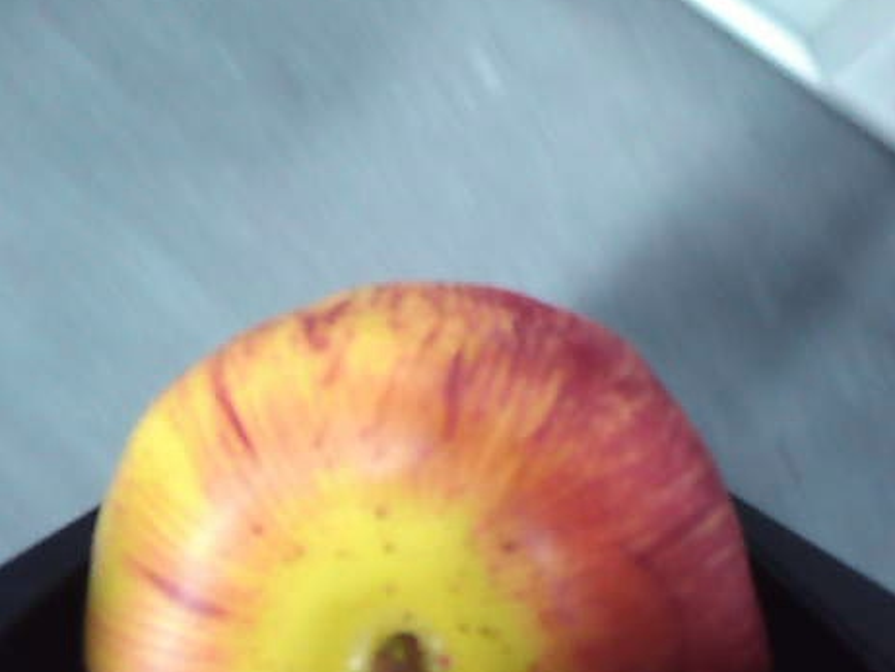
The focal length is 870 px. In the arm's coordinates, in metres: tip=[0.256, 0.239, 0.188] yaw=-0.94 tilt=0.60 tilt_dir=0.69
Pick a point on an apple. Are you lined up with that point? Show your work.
Apple: at (422, 540)
Spot straight below the gripper: (424, 504)
Error right in the image ≈ 0.002 m
Error up in the image ≈ -0.003 m
Image right, in the arm's axes = (cos(yaw), sin(yaw)) = (cos(-0.94), sin(-0.94)) = (0.590, -0.808)
Image up, in the arm's axes = (-sin(yaw), cos(yaw)) = (0.808, 0.590)
Move = error right × image right + error up × image up = 0.002 × (0.590, -0.808) + (-0.003) × (0.808, 0.590) = (-0.001, -0.003) m
New position = tip + move = (0.256, 0.239) + (-0.001, -0.003) = (0.255, 0.236) m
Length of the move = √((-0.001)² + (-0.003)²) = 0.003 m
Lined up (within 0.02 m)? 0.003 < 0.02, so yes
